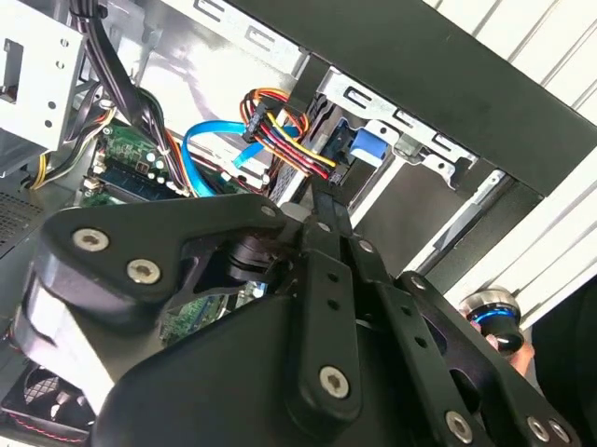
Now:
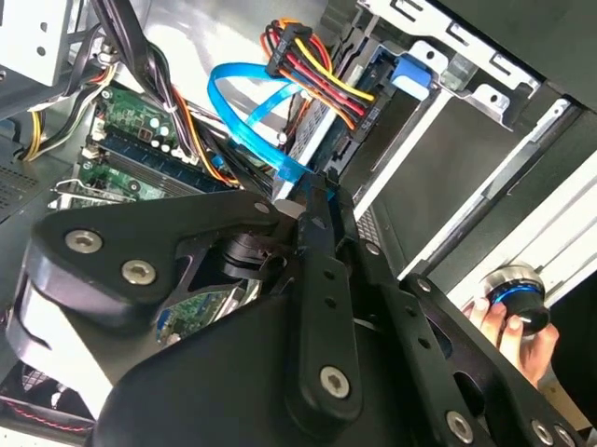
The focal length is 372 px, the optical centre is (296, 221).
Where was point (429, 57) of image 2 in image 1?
[382, 132]
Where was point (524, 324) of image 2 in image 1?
[501, 345]
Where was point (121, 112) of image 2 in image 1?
[120, 146]
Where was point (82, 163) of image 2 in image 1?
[84, 191]
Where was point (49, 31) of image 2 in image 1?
[55, 108]
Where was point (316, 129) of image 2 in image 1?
[288, 185]
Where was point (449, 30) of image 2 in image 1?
[395, 115]
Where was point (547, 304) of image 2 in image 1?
[523, 327]
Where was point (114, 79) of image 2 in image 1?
[114, 117]
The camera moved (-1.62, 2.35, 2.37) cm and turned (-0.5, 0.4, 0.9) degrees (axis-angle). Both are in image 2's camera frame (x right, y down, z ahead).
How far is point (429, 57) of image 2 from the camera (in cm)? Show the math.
In image 1: (382, 132)
Lens distortion: small
Without the rotation = (382, 132) rotated by (0.5, -0.4, -0.9) degrees = (378, 127)
Parallax in y = 127 − 57 = 70 px
Pixels from centre = 127 − 221 = -94 px
Depth = (focal length × move down − pixels from centre × move ahead) / parallax = (372 × 2.35 − (-94) × 2.37) / 70 = (874.2 − (-222.78)) / 70 = 1096.98 / 70 = 15.7 cm
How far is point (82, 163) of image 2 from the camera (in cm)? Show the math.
In image 1: (84, 191)
Lens distortion: small
Without the rotation = (84, 191) rotated by (0.5, -0.4, -0.9) degrees = (80, 191)
Parallax in y = 191 − 163 = 28 px
Pixels from centre = 191 − 221 = -30 px
Depth = (focal length × move down − pixels from centre × move ahead) / parallax = (372 × 2.35 − (-30) × 2.37) / 28 = (874.2 − (-71.1)) / 28 = 945.3 / 28 = 33.8 cm
